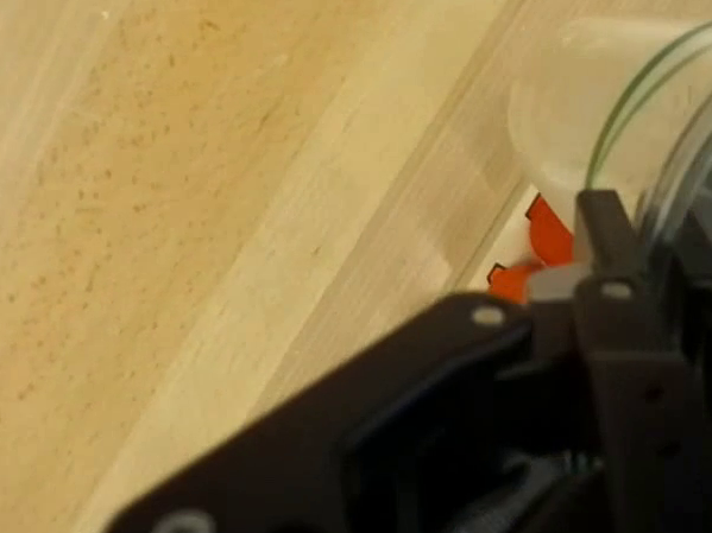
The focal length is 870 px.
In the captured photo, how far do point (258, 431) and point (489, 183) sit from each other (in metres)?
0.324

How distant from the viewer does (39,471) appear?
0.420 metres

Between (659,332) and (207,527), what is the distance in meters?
0.061

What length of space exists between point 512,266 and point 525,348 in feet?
1.026

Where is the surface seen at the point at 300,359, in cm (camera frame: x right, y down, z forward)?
(-2.5, 4.3, 42.3)

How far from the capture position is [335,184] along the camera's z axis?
0.398m

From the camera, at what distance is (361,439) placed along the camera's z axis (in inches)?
3.82

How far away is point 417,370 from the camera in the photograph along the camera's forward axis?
108 millimetres

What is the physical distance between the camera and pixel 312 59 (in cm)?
37.8

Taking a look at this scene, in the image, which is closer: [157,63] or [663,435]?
[663,435]

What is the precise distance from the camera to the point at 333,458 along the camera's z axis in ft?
0.310

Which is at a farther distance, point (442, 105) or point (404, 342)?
point (442, 105)

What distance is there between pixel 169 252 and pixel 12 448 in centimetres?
11.0

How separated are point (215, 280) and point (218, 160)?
55 millimetres

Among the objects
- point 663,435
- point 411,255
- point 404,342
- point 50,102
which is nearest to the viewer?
point 663,435

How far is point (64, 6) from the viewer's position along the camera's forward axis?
0.356 meters

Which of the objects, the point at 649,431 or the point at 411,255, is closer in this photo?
the point at 649,431

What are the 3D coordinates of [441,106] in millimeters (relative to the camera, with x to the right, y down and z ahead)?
(39, -73, 395)

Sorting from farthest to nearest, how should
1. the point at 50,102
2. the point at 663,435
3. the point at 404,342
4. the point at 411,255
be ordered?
the point at 411,255
the point at 50,102
the point at 404,342
the point at 663,435

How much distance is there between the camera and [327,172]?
39.5cm

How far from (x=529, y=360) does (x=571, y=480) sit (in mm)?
28

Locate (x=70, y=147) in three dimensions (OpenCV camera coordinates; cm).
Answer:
(-11.3, -4.9, 37.5)

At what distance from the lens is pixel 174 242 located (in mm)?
394
